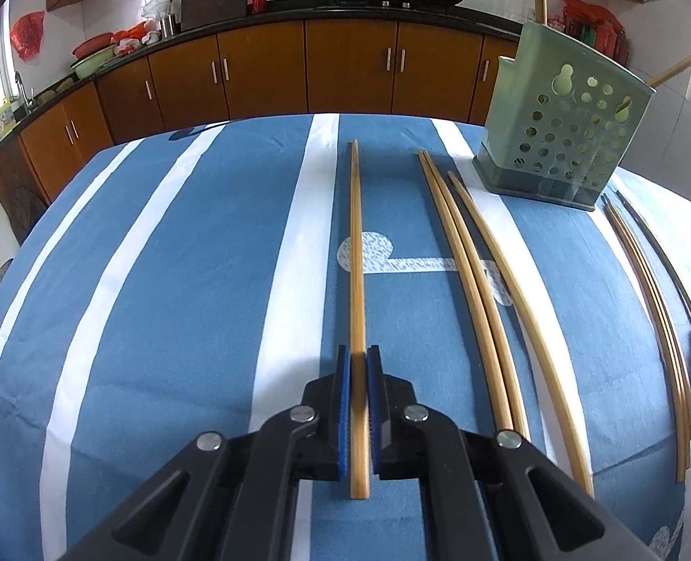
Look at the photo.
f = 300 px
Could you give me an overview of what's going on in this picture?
A black two-fingered gripper is positioned around a wooden chopstick on a table with a blue and white striped cover. More chopsticks lie to the right, near a green holder with holes in it. Wooden kitchen cabinets under a dark countertop curve across the background.
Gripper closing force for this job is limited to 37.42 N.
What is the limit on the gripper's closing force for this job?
The closing force is limited to 37.42 N.
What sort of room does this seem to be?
It looks like a kitchen, with wooden cabinets and a dark countertop.
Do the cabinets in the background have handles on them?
Yes, the cabinet doors have slim metallic handles.
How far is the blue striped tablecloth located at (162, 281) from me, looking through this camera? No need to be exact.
approx. 16 centimetres
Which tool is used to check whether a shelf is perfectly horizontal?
A spirit level
